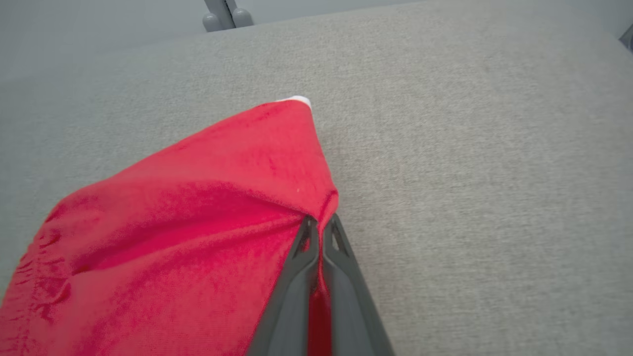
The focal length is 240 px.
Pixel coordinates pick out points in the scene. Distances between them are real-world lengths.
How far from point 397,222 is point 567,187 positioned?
10.7 cm

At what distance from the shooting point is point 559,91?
179mm

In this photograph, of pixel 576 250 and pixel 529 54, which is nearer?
pixel 576 250

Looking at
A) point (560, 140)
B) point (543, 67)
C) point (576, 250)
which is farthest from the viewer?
point (543, 67)

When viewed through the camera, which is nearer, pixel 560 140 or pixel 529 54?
pixel 560 140

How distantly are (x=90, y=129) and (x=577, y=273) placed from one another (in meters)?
0.350

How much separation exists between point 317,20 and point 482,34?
0.551ft

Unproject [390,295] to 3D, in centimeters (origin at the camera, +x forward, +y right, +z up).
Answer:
(12.4, 3.9, -6.0)

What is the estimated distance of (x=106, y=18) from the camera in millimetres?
533

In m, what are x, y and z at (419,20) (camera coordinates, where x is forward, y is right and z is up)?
(0.250, 0.110, 0.165)

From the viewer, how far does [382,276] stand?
0.128 metres

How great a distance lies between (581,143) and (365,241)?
0.163 m

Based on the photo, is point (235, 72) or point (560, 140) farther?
point (235, 72)

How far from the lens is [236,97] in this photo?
0.672ft

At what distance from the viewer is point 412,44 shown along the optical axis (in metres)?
0.227

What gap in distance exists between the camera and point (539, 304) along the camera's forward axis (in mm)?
117

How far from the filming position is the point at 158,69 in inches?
9.53

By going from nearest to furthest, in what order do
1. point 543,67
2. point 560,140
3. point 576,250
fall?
point 576,250
point 560,140
point 543,67

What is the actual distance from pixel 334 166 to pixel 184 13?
23.77 inches

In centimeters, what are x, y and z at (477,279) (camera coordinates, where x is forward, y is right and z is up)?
(12.4, 8.4, -5.2)

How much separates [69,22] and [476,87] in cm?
83.3

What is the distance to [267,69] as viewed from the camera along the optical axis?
223mm

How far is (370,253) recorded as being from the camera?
0.134m
